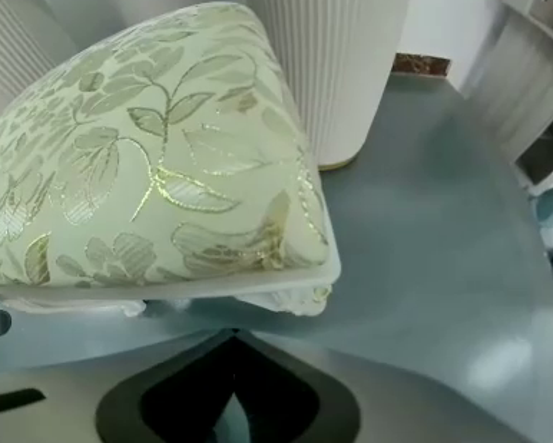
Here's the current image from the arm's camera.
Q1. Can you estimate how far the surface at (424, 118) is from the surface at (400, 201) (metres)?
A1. ~0.375 m

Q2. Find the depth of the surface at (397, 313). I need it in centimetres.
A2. ~43.5 cm

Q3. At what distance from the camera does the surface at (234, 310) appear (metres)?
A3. ~0.427 m

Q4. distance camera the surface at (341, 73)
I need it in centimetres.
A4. ~32.2 cm

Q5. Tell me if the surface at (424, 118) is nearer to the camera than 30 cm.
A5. no

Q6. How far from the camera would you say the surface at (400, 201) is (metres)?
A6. ~0.534 m

